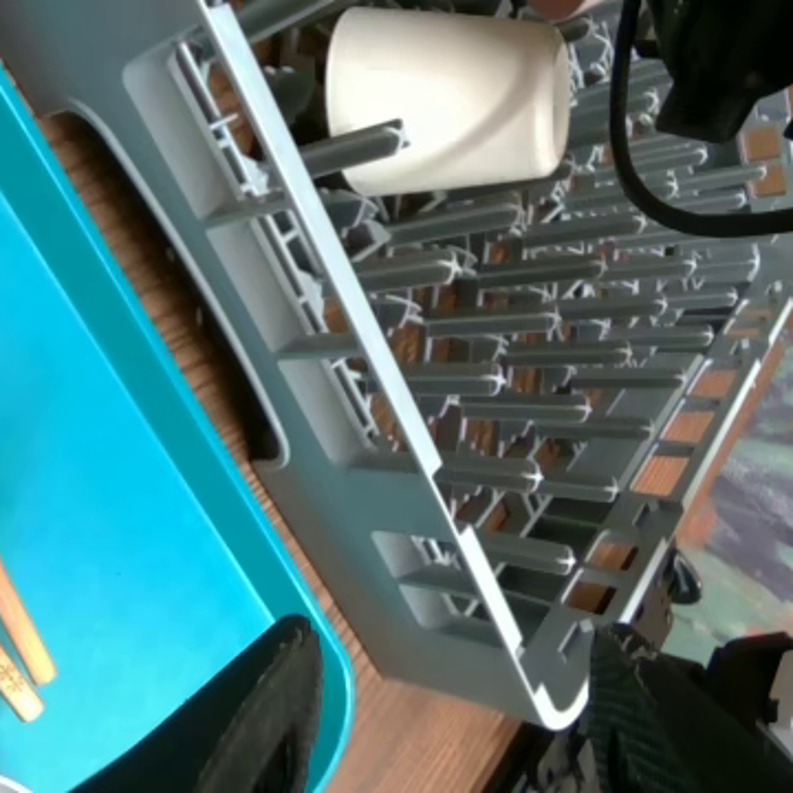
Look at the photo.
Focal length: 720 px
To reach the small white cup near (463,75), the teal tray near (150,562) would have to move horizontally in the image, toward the right.
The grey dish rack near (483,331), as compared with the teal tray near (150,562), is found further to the right in the image.
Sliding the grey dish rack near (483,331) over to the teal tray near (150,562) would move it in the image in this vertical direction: down.
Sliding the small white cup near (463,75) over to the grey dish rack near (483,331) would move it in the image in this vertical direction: down.
